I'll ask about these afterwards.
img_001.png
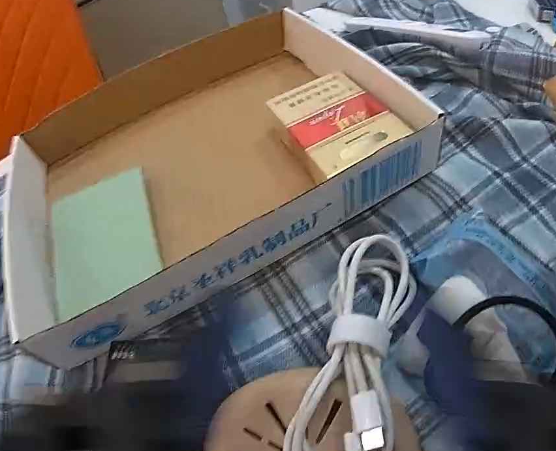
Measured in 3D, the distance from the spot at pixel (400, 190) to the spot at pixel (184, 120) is 165 mm.
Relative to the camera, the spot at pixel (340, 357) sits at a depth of 142 mm.
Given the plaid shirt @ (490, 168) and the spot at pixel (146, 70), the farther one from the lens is the spot at pixel (146, 70).
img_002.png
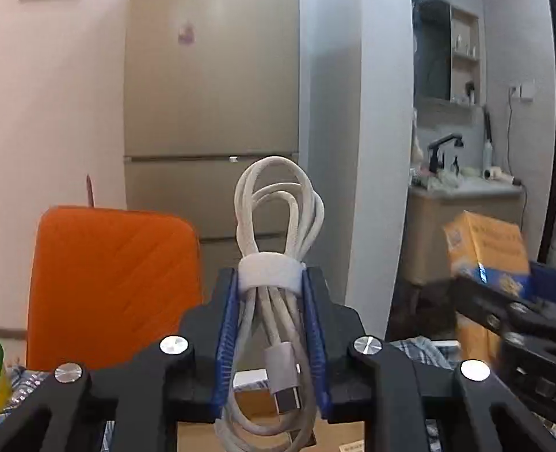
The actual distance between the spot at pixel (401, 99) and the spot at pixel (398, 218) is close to 461 mm.
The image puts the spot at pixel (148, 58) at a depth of 847 mm.
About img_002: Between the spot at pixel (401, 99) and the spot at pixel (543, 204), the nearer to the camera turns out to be the spot at pixel (401, 99).
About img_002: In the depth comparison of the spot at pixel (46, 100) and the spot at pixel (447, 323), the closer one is the spot at pixel (46, 100).
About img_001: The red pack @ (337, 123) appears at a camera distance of 219 mm.
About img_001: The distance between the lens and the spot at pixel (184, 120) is 285 mm.
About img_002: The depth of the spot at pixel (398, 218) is 1336 mm.
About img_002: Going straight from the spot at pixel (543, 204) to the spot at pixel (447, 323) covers 877 mm.
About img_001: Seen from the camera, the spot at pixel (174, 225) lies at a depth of 228 mm.
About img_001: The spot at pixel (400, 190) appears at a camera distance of 213 mm.
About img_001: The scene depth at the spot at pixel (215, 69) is 302 mm.
